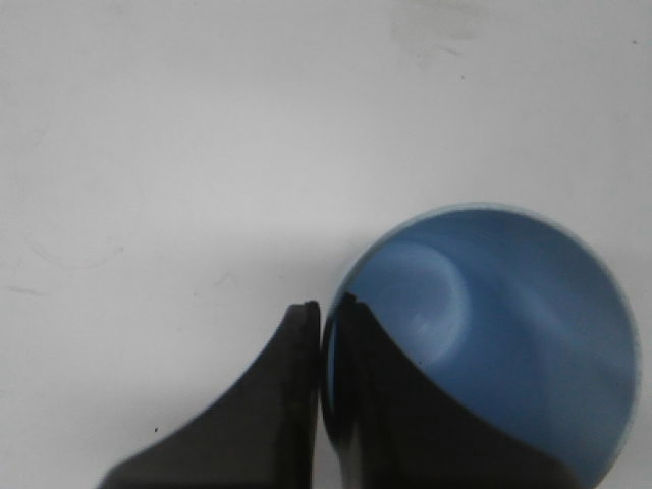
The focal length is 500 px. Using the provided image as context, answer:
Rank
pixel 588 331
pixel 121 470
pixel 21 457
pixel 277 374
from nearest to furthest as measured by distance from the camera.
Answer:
pixel 121 470
pixel 277 374
pixel 588 331
pixel 21 457

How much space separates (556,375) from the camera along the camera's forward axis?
153mm

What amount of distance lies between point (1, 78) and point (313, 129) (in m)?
0.131

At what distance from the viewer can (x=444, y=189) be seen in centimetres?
20.6

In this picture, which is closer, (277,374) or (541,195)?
(277,374)

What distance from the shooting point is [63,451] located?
19.1 centimetres

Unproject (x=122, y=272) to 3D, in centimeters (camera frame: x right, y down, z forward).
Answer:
(-8.1, 2.0, 20.0)

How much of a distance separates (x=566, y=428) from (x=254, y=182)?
0.138 metres

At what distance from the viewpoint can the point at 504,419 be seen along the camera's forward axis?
0.158 m

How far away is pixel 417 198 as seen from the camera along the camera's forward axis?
20.6 cm

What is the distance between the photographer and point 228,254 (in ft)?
0.660

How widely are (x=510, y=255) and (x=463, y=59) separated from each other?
0.091 m

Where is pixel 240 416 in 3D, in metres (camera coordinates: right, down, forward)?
(-0.012, 0.028, 0.072)

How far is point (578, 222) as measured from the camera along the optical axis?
20.5 centimetres

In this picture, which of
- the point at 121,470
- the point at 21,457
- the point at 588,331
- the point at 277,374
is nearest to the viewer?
the point at 121,470

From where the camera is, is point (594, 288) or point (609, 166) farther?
point (609, 166)

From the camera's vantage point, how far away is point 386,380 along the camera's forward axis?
83mm

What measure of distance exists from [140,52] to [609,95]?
19.8 cm

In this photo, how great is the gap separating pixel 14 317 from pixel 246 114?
12.1cm

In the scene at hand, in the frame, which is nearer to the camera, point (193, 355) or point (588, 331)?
point (588, 331)

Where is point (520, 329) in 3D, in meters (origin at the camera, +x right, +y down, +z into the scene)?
(0.064, 0.036, 0.167)

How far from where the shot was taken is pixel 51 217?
7.95 inches
